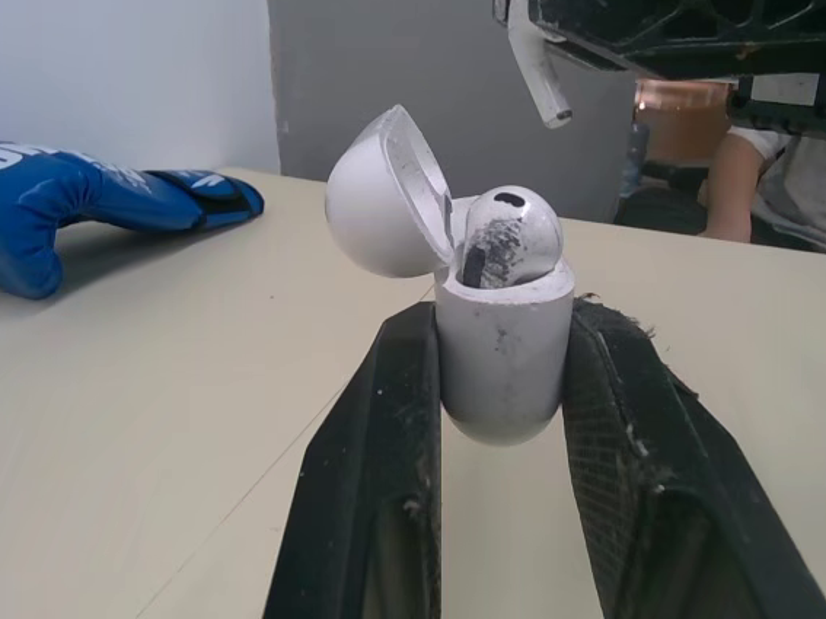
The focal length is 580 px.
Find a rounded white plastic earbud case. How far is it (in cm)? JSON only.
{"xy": [398, 225], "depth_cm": 7.7}
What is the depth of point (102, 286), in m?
0.452
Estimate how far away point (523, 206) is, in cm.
8.0
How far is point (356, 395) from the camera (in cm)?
7.0
